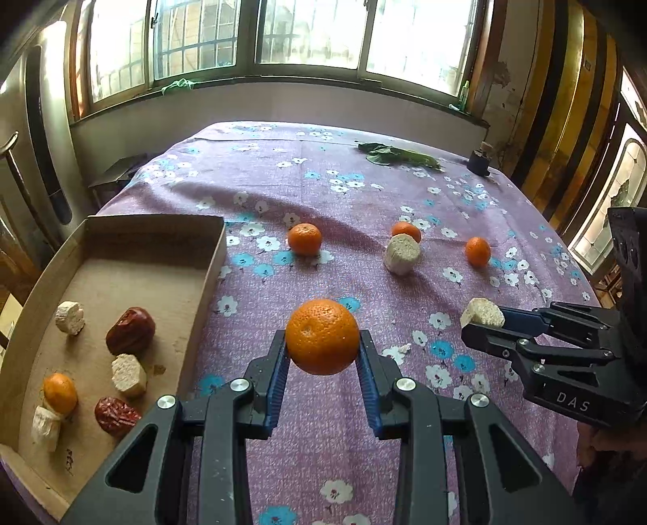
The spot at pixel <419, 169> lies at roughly 46.3 cm from the camera.
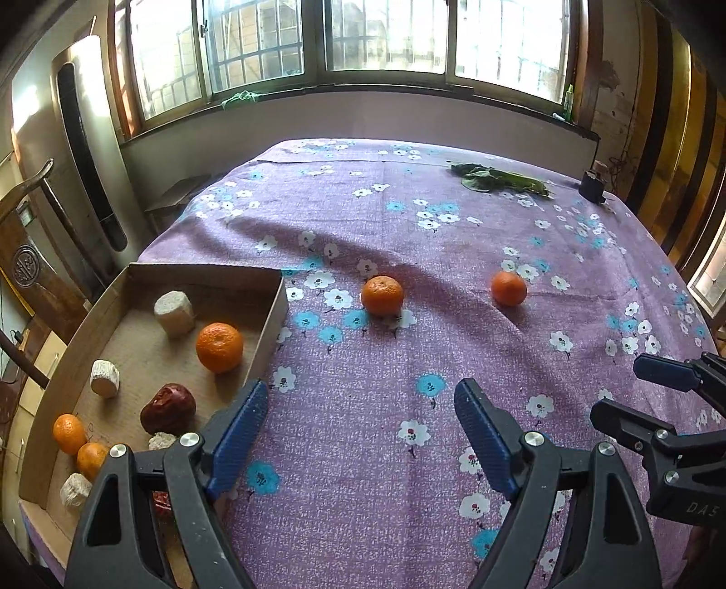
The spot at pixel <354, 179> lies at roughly 41.6 cm from the camera.
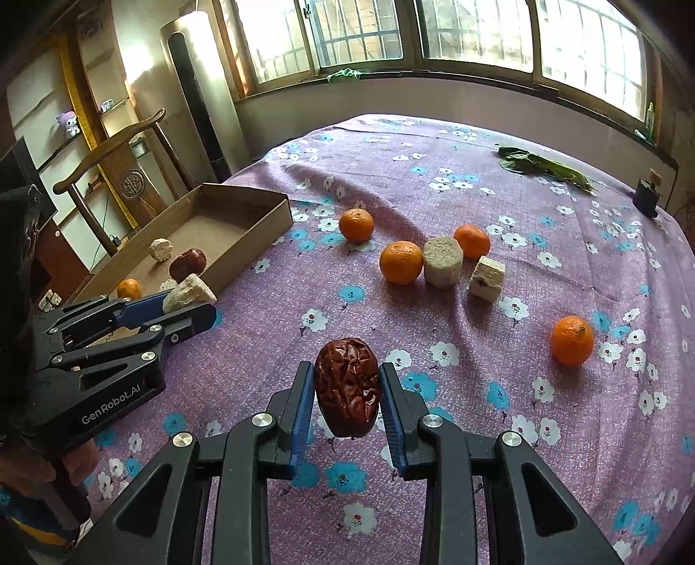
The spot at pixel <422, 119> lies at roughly 54.1 cm from the camera.
